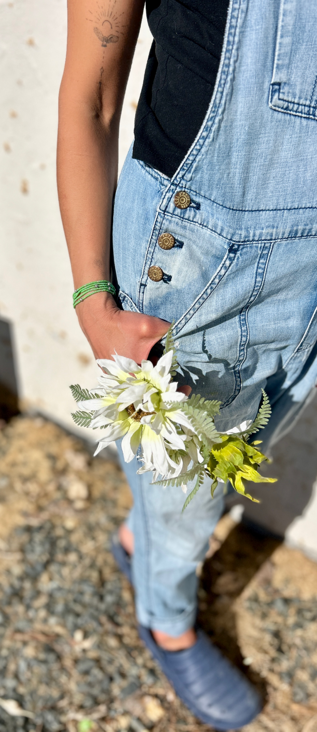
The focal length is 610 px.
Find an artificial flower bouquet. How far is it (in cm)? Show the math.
Pixel: (169, 425)
Endpoints: (76, 384), (273, 481)
Span in the image = √((273 - 76)² + (481 - 384)²) = 220 px
True span ≈ 25.0 cm
Distance from the camera = focal length · true span / span in the image = 610 · 25.0 / 220 = 69.3 cm
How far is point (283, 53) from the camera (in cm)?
61.2
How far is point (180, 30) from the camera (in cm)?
65.4
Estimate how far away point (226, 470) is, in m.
0.71
